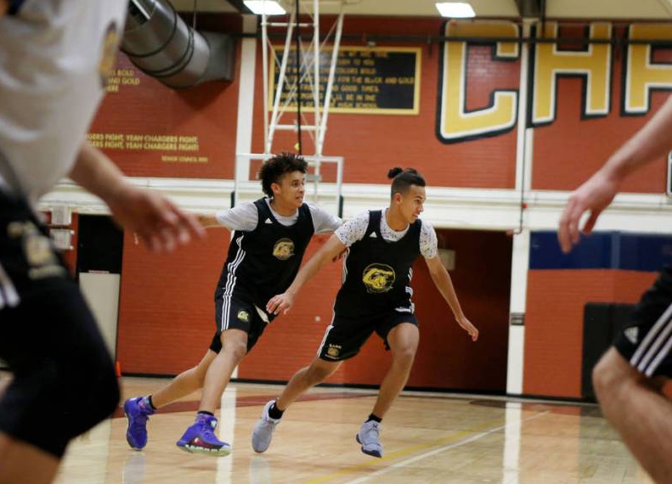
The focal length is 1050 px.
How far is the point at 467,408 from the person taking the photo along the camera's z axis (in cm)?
1293

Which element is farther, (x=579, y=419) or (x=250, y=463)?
(x=579, y=419)

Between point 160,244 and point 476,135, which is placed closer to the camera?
point 160,244

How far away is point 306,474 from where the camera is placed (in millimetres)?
5715

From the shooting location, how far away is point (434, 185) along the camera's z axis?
15603 millimetres

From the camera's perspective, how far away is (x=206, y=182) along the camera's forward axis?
15.9 meters

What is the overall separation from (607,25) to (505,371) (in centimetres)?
593

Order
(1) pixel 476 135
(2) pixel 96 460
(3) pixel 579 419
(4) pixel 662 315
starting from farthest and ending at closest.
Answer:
(1) pixel 476 135 > (3) pixel 579 419 > (2) pixel 96 460 > (4) pixel 662 315

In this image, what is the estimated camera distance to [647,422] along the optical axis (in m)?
2.02

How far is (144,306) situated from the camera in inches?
630

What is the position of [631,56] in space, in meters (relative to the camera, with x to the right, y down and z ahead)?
(4.31, -2.71, 15.40)

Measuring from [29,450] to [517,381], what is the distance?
47.0ft

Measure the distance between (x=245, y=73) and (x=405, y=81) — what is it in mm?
2430

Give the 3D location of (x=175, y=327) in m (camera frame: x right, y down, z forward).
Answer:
(-2.45, 1.30, 15.94)

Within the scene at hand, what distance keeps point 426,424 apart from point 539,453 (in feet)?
7.98

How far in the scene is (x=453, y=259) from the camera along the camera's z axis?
17.4m

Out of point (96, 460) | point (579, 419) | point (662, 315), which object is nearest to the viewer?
point (662, 315)

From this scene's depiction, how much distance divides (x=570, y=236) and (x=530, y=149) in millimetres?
13704

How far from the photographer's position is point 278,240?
636cm

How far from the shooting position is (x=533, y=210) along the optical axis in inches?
607

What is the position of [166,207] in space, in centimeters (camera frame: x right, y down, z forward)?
(-34, -7, 206)

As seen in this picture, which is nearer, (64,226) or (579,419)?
(579,419)

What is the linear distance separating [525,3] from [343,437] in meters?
9.06
